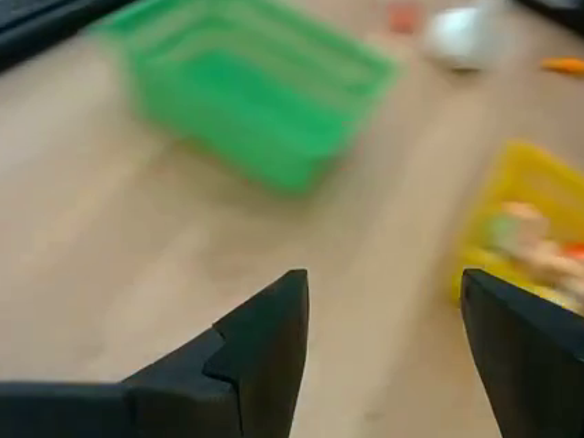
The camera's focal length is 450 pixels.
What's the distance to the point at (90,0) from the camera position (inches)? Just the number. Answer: 13.5
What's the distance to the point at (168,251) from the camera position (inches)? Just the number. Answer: 10.0
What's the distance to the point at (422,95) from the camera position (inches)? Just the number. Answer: 15.1
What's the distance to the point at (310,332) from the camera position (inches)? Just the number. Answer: 9.5
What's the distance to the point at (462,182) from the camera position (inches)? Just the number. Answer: 13.0
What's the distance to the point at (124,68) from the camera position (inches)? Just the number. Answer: 10.8
